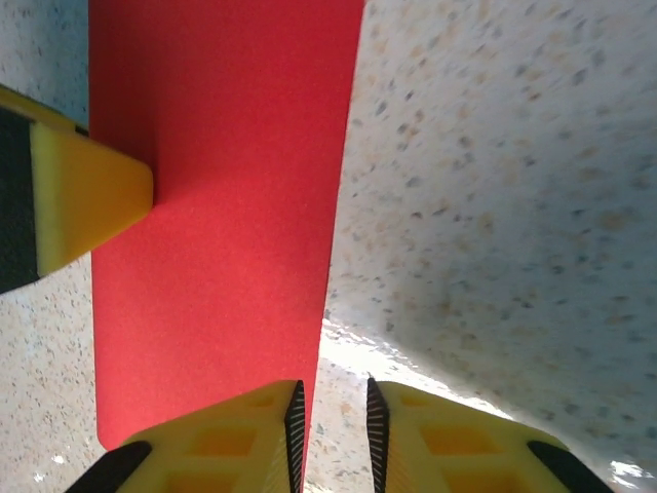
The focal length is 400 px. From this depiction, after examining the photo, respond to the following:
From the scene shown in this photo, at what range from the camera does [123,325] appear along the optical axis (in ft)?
0.52

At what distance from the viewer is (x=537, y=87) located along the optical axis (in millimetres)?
84

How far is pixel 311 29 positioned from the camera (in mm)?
106

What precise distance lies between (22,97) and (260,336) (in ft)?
0.39

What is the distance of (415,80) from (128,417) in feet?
0.57

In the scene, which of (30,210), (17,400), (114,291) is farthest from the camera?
(17,400)

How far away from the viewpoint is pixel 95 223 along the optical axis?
0.10 meters

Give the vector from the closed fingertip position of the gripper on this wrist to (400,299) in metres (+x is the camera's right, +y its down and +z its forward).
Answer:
(0.017, -0.022, 0.014)

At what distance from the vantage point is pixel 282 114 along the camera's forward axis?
11.4cm

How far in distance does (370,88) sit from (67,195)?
7.7 centimetres

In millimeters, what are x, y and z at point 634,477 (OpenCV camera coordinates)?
(66, 49, 86)

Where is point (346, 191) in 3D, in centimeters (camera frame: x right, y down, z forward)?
(0.4, -1.6, 11.0)

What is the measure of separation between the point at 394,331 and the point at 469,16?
78 mm

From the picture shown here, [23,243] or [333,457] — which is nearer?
[23,243]

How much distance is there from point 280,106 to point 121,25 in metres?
0.07

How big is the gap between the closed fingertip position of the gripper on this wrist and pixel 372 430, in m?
0.01

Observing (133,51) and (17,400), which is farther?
(17,400)

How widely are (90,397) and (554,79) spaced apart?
0.23 metres

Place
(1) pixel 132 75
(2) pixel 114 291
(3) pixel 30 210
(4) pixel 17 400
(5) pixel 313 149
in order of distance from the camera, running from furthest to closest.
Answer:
(4) pixel 17 400 > (2) pixel 114 291 > (1) pixel 132 75 > (5) pixel 313 149 > (3) pixel 30 210

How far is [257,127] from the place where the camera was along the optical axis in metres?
0.12

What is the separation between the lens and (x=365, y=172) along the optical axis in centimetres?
10.6

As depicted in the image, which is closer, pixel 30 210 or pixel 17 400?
pixel 30 210

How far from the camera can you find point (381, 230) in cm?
10.7

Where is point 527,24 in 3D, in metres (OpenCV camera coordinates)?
(0.041, -0.047, 0.083)

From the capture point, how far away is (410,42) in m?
0.10

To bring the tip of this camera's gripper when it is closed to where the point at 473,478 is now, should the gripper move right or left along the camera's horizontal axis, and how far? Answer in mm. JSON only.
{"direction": "right", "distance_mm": 19}

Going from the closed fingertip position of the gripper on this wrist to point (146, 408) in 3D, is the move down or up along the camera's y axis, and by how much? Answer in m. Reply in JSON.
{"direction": "down", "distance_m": 0.030}
